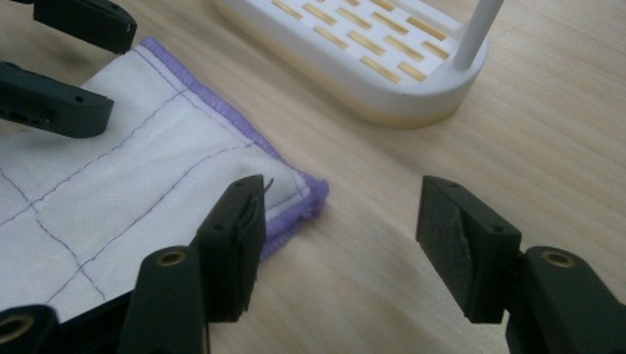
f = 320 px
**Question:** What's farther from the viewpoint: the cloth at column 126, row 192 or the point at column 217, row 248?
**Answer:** My answer is the cloth at column 126, row 192.

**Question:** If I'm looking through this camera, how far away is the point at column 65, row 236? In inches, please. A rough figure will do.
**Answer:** Somewhere near 5 in.

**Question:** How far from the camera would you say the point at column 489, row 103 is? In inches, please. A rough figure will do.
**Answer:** The point at column 489, row 103 sits about 6 in away.

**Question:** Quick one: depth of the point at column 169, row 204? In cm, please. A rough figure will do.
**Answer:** Its depth is about 12 cm.

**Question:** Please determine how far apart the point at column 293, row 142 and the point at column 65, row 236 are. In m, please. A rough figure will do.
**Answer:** Roughly 0.10 m.

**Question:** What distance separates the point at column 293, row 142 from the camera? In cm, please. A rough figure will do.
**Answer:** That's 15 cm.

